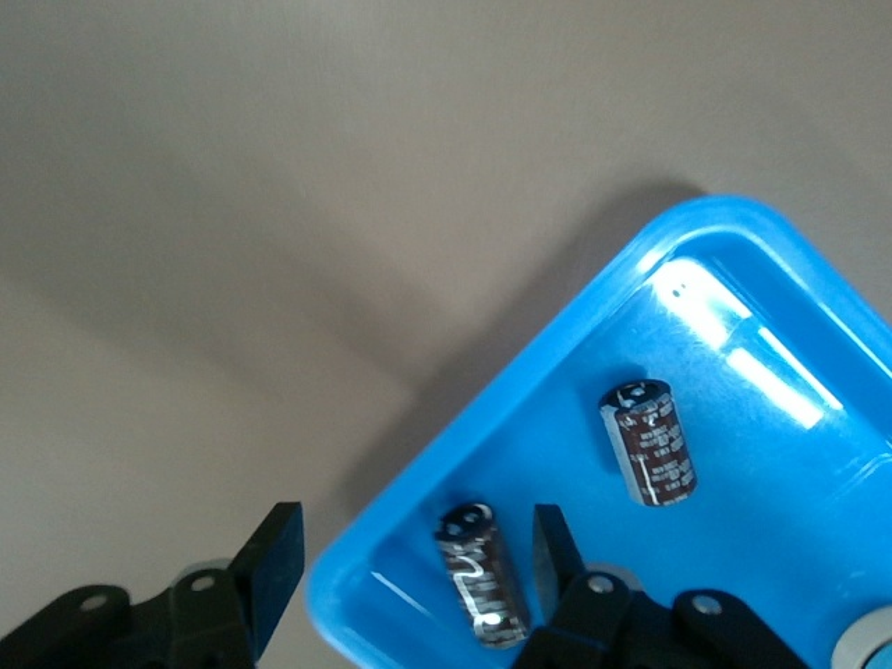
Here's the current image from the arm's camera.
<question>Swinging the camera right or left would put the dark cylindrical electrolytic capacitor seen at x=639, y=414 closer to the centre of view. Which is it?</question>
<answer>right</answer>
<question>Turn this photo upside down. Is the dark cylindrical electrolytic capacitor then to the right or left of the gripper?</question>
<answer>left</answer>
<question>To tow the tray seen at x=719, y=305 toward the nearer side edge of the picture, do you pull it left?</question>
<answer>no</answer>
<question>If the tray seen at x=719, y=305 were pushed sideways toward the image's middle, would it go right or left?</question>
<answer>left</answer>
